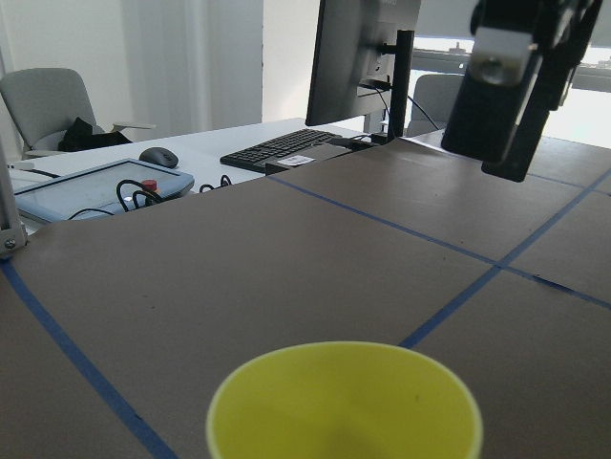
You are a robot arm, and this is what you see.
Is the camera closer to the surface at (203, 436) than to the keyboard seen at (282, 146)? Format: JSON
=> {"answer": true}
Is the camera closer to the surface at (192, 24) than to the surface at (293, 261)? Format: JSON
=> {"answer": false}
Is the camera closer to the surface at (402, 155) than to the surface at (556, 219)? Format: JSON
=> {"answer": false}
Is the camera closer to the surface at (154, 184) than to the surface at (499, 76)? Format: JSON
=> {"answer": false}
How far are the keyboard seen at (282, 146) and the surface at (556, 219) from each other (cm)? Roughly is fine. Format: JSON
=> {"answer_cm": 76}
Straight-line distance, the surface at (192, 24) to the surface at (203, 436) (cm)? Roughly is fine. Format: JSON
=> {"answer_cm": 232}
